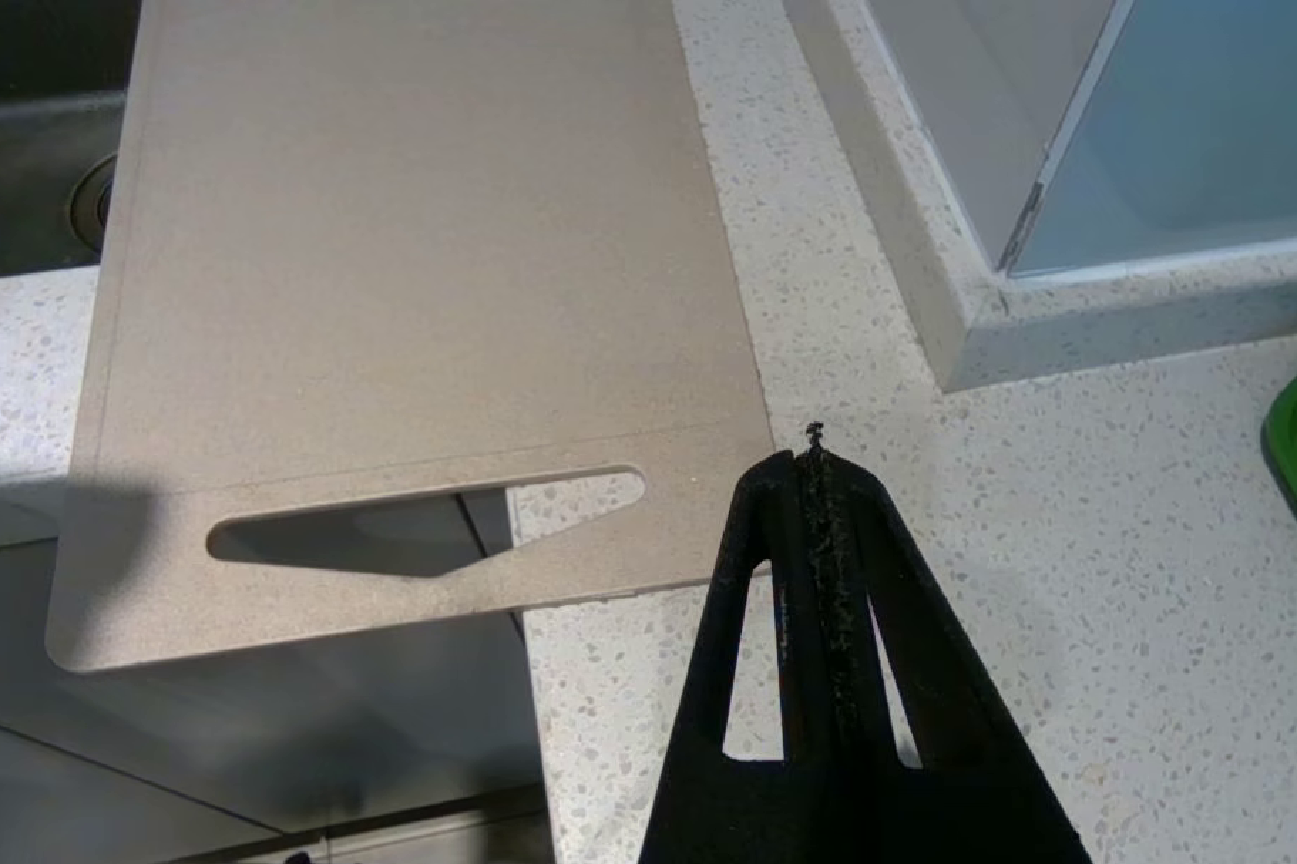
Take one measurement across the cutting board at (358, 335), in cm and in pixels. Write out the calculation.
Real span ~ 25.5 cm
Edges: (91, 335), (746, 335)
Span in the image = 746 - 91 = 655 px
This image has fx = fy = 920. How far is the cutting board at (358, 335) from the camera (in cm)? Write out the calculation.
Depth = focal length * real span / span in the image = 920 * 25.5 / 655 = 35.8 cm
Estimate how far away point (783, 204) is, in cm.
39.8
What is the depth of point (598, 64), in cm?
42.8
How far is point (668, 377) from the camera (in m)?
0.354
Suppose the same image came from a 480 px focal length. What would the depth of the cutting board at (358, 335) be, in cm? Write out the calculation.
Depth = focal length * real span / span in the image = 480 * 25.5 / 655 = 18.7 cm
